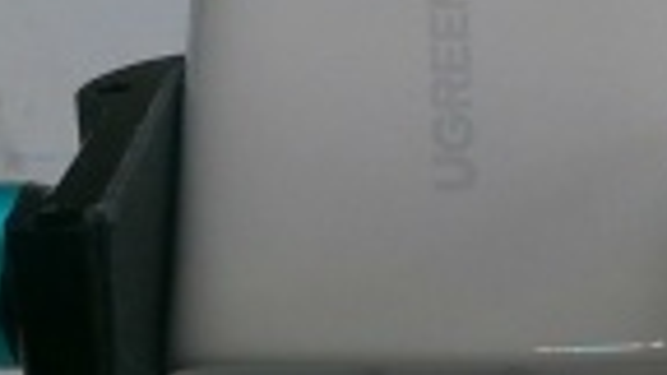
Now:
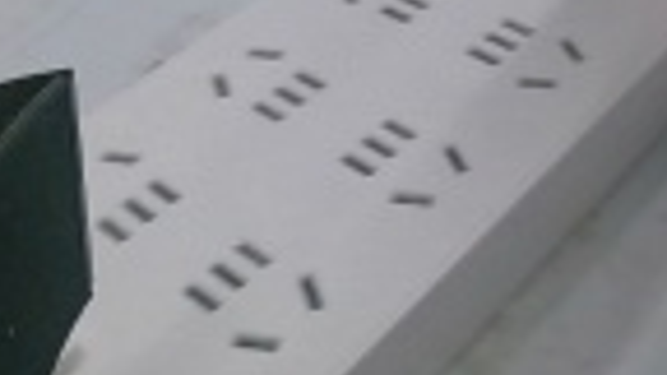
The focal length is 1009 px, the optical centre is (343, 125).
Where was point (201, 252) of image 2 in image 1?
out of view
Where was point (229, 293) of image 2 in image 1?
out of view
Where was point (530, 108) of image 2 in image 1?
out of view
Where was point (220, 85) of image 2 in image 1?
out of view
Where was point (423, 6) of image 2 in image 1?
out of view
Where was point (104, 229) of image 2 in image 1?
out of view
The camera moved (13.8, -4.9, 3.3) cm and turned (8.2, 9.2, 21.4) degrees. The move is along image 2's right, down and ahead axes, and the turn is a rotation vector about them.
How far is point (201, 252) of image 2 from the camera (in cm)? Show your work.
In image 1: out of view, so can't triangulate
Estimated depth ≈ 18.7 cm
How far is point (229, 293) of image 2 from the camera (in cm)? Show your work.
In image 1: out of view, so can't triangulate
Estimated depth ≈ 18.0 cm
